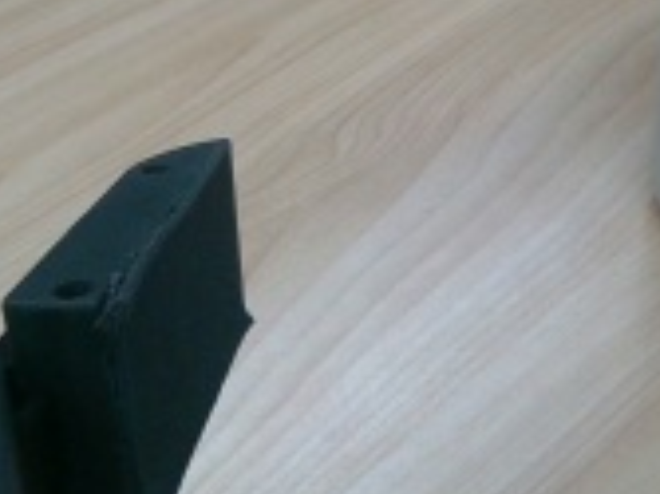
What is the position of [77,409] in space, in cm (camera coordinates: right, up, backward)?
(-2.1, -1.3, -7.6)

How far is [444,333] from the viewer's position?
9.88 inches

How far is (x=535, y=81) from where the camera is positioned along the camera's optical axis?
317mm

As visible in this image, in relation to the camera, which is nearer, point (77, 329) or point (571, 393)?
point (77, 329)

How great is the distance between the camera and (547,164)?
288mm

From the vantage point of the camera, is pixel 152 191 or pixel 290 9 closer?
pixel 152 191

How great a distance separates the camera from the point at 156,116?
334mm

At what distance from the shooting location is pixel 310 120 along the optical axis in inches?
12.61

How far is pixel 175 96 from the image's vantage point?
1.117 feet

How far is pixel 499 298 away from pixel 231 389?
0.082 meters

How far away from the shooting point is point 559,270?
259mm

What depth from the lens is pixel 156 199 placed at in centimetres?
9.5

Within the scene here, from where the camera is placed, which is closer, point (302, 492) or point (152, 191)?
point (152, 191)

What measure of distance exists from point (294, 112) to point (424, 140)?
52 mm

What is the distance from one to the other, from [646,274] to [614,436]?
0.056 m

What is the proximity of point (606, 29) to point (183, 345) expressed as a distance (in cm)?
28.9

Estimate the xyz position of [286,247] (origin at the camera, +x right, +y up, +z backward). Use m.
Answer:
(-0.013, 0.000, -0.282)

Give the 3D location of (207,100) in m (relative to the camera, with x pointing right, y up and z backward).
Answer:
(-0.046, 0.057, -0.335)

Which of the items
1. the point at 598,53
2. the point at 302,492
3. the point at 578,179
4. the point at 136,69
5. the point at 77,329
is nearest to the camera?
the point at 77,329

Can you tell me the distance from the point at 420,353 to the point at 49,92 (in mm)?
195

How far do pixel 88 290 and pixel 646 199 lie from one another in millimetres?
233

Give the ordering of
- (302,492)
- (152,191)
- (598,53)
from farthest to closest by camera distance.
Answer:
(598,53)
(302,492)
(152,191)

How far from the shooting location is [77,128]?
1.100ft
